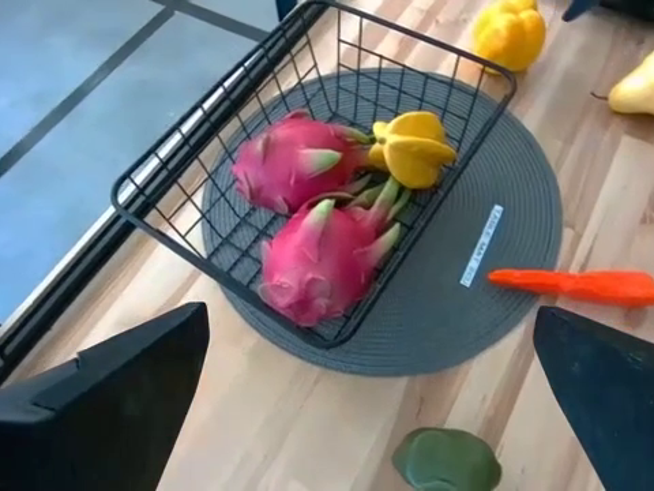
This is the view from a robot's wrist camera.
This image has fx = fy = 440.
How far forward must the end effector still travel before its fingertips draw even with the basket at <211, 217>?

14.2 in

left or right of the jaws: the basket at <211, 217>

Left

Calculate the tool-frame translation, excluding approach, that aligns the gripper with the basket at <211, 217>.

5.9 in left, then 2.9 in down

